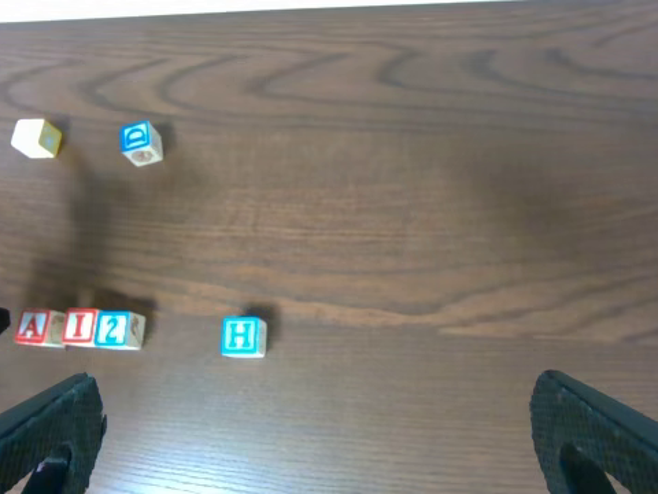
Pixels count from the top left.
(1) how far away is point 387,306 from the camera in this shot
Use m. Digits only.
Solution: 0.386
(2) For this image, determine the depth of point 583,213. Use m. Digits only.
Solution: 0.395
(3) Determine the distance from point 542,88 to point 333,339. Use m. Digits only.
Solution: 0.312
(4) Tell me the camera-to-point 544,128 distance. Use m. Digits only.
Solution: 0.423
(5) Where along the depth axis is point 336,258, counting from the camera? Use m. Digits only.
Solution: 0.403
